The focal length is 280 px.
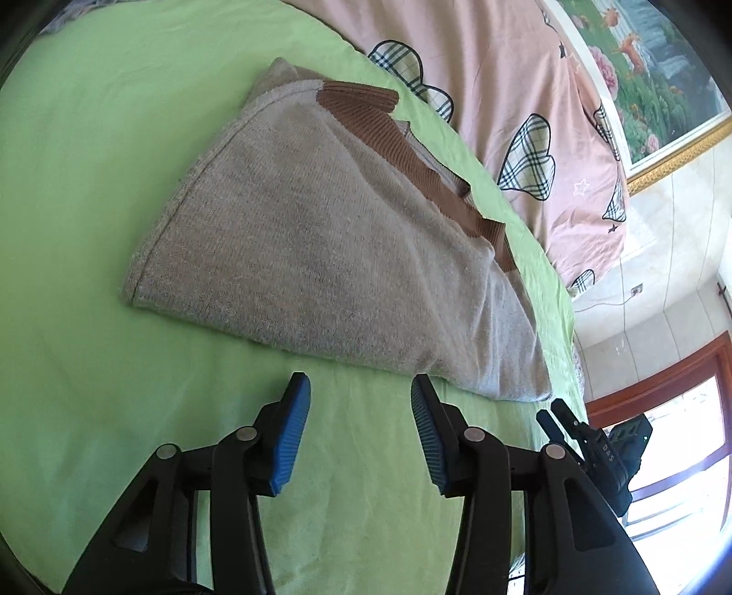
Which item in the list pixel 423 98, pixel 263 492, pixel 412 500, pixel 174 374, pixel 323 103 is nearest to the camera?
pixel 263 492

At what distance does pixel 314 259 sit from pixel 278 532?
0.432 ft

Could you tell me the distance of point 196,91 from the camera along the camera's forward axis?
13.1 centimetres

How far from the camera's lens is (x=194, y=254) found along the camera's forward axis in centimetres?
10.3

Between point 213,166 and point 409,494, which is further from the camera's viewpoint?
point 409,494

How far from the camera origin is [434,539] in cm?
13.9

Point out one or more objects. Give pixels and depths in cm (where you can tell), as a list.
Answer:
- small grey knit garment [320,247]: 14.6 cm
- window [677,440]
- green sheet [91,229]

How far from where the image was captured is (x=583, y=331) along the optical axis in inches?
59.27

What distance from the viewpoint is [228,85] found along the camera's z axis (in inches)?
5.94

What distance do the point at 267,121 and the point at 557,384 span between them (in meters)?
0.647

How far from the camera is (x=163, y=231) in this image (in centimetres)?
9.4

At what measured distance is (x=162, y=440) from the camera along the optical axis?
75 mm

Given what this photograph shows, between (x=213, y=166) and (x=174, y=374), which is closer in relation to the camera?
(x=174, y=374)

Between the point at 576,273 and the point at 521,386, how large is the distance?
73.7cm

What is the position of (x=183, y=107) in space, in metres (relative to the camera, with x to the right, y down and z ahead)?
(-0.116, -0.130, 0.122)

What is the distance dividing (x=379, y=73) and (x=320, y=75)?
0.227m

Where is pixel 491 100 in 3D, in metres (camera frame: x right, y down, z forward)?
(0.243, -0.384, 0.380)

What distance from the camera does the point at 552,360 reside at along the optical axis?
50.6cm
